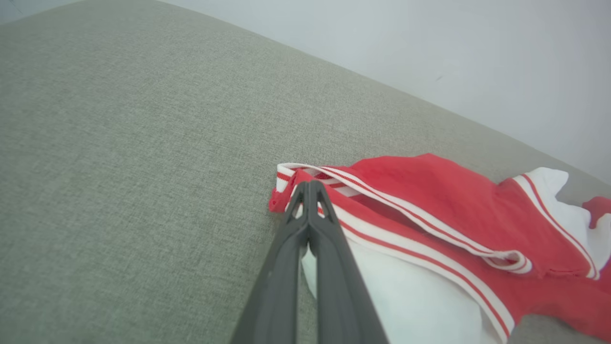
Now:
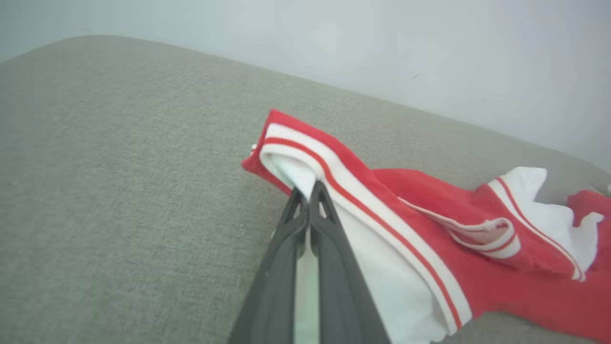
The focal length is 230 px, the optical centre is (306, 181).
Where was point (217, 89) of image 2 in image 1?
[253, 57]
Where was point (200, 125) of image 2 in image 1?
[237, 86]
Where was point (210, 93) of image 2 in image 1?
[247, 60]
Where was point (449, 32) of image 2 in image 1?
[479, 36]
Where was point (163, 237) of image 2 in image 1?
[201, 178]
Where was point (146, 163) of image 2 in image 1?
[187, 111]
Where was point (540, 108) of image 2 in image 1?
[560, 123]
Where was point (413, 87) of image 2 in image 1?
[436, 87]
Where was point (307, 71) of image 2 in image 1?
[333, 60]
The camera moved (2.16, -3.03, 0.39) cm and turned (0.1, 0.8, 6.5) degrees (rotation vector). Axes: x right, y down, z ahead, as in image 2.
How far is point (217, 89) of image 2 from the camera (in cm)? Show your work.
Same point in image 1: (253, 57)
Lens distortion: small
With the camera's turn undone = (253, 57) rotated by (-0.1, -0.8, -6.5) degrees = (236, 64)
Shift in y = 64 − 89 = -25 px
Pixels from centre = 64 − 181 = -117 px
Depth = (focal length × move down − pixels from centre × move ahead) / shift = (230 × (-3.03) − (-117) × 0.39) / (-25) = (-696.9 − (-45.63)) / (-25) = -651.27 / (-25) = 26.1 cm
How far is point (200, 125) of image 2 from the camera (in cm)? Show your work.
Same point in image 1: (237, 86)
Lens distortion: small
With the camera's turn undone = (237, 86) rotated by (-0.1, -0.8, -6.5) degrees = (223, 95)
Shift in y = 95 − 125 = -30 px
Pixels from centre = 95 − 181 = -86 px
Depth = (focal length × move down − pixels from centre × move ahead) / shift = (230 × (-3.03) − (-86) × 0.39) / (-30) = (-696.9 − (-33.54)) / (-30) = -663.36 / (-30) = 22.1 cm
